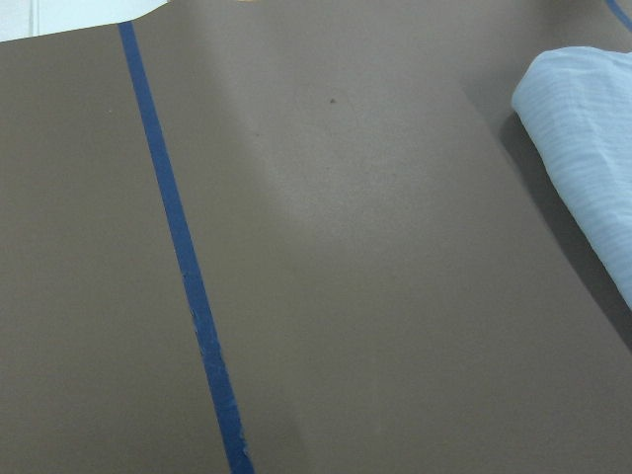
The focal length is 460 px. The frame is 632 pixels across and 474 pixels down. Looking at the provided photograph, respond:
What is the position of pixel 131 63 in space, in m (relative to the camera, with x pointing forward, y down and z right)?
(0.319, -0.122, -0.128)

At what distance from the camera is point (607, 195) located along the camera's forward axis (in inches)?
10.92

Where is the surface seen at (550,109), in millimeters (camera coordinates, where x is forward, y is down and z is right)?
(300, -86, 153)

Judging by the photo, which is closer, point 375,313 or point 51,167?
point 375,313

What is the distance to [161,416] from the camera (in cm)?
21.5

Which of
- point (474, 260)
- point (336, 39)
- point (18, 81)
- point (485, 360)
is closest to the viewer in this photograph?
point (485, 360)

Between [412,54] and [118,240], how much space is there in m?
0.248

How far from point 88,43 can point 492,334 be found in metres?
0.328

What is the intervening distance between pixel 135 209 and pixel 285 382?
0.430 ft

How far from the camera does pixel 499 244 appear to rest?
27.5cm

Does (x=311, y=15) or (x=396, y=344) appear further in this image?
(x=311, y=15)

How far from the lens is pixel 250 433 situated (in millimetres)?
215

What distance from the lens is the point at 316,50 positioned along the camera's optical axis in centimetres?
34.1

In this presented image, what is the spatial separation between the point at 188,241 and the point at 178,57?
14.8 cm

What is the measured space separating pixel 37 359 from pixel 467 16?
387 millimetres

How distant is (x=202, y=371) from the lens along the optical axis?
0.226 metres

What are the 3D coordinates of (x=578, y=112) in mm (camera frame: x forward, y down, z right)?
(301, -84, 172)

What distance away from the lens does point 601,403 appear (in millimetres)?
235

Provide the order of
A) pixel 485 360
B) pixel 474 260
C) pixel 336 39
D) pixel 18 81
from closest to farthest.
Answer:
pixel 485 360
pixel 474 260
pixel 18 81
pixel 336 39

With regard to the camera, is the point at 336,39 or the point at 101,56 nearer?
the point at 101,56

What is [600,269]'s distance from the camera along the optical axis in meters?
0.274

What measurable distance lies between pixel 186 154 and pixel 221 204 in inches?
1.73

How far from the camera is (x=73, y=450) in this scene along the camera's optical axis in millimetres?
206
